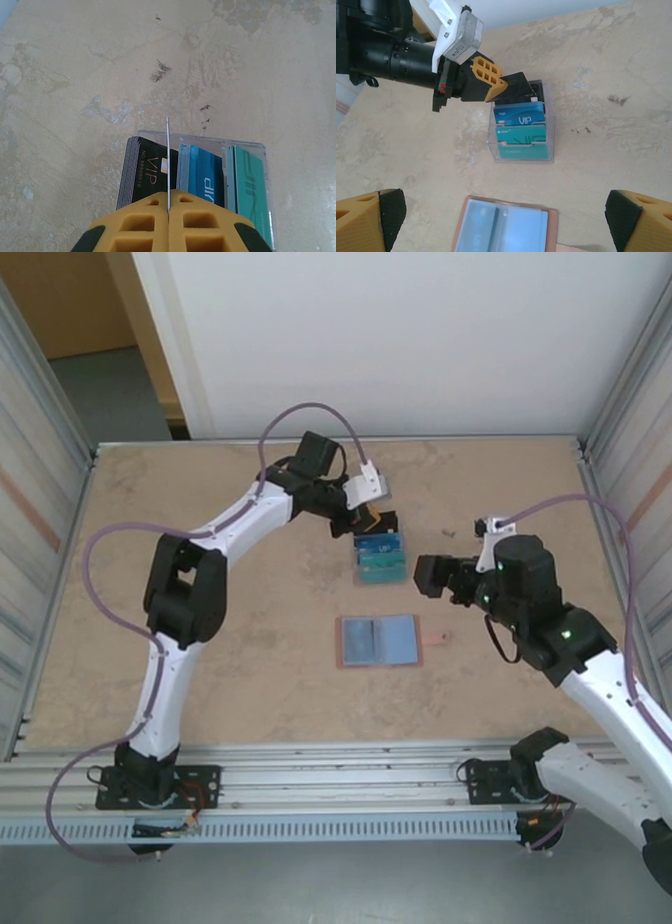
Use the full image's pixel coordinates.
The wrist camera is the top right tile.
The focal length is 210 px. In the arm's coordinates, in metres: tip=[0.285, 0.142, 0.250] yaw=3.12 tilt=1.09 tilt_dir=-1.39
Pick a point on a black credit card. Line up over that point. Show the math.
Black credit card: pixel (519, 84)
Spot straight below the gripper: (568, 240)
Gap right in the image ≈ -0.026 m
Gap up in the image ≈ 0.203 m
Image right, in the arm's axes = (cos(yaw), sin(yaw)) = (cos(3.12), sin(3.12)) = (-1.000, 0.022)
Image up, in the arm's axes = (-sin(yaw), cos(yaw)) = (-0.022, -1.000)
Move = gap right · image right + gap up · image up = -0.026 · (-1.000, 0.022) + 0.203 · (-0.022, -1.000) = (0.022, -0.204) m
New position = tip + move = (0.285, 0.142) + (0.022, -0.204) = (0.307, -0.062) m
Length of the move = √(0.022² + (-0.204)²) = 0.205 m
Lined up to begin with (within 0.02 m)? 0.205 ≥ 0.02, so no
